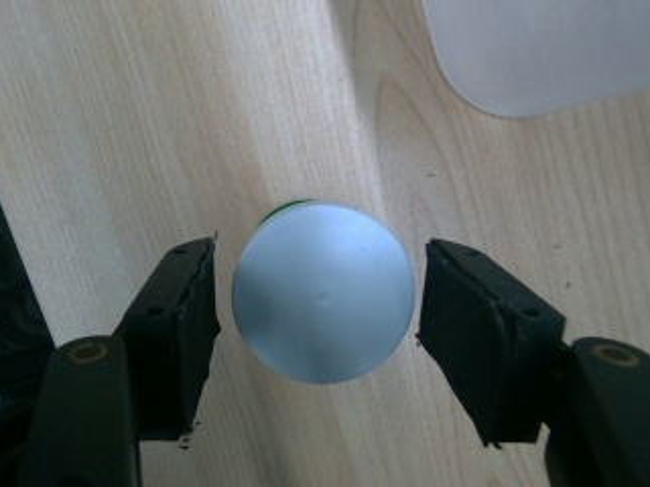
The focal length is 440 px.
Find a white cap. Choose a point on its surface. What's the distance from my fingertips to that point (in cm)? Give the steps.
Where the fingertips would meet: at (316, 268), depth ~ 11.2 cm
White cap: at (323, 291), depth ~ 9.4 cm
Ahead = object depth - fingertip depth = 9.4 - 11.2 = -1.8 cm
Right of the fingertips ~ 0.0 cm
Down from the fingertips ~ 0.4 cm
Straight-line distance = sqrt(ahead**2 + right**2 + down**2) = sqrt((-1.8)**2 + 0.0**2 + 0.4**2) = 1.8 cm
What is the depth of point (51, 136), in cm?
14.4
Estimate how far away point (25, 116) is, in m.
0.14
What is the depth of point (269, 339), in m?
0.10
